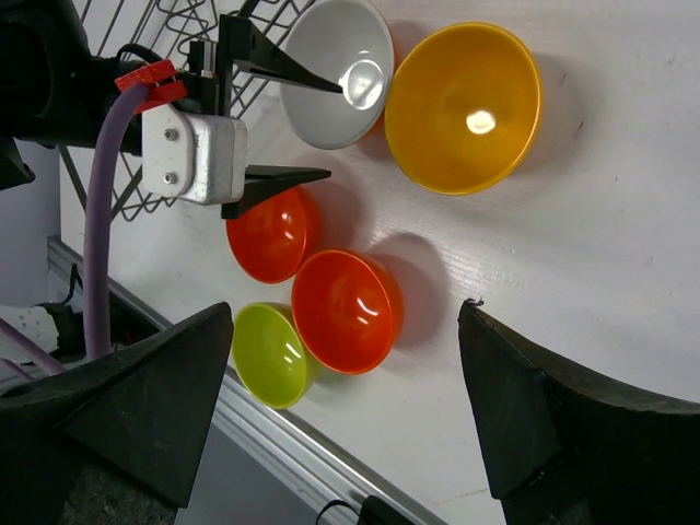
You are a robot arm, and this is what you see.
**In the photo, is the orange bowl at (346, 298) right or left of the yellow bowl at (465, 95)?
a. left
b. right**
a

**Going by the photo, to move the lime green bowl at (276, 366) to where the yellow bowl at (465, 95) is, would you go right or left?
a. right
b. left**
a

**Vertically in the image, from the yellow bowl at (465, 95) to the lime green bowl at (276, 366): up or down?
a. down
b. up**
a

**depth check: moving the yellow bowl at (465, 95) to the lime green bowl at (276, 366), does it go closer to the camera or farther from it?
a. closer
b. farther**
b

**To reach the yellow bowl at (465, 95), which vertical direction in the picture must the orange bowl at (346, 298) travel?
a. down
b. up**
b

